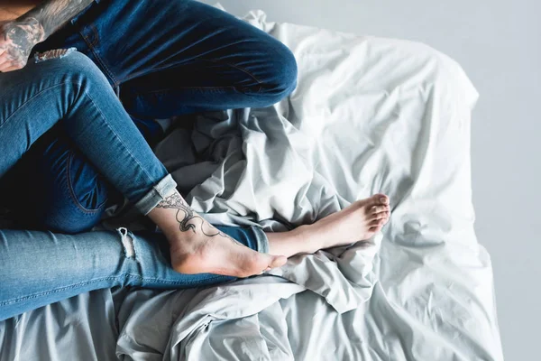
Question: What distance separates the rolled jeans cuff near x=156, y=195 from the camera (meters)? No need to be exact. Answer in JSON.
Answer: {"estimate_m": 1.8}

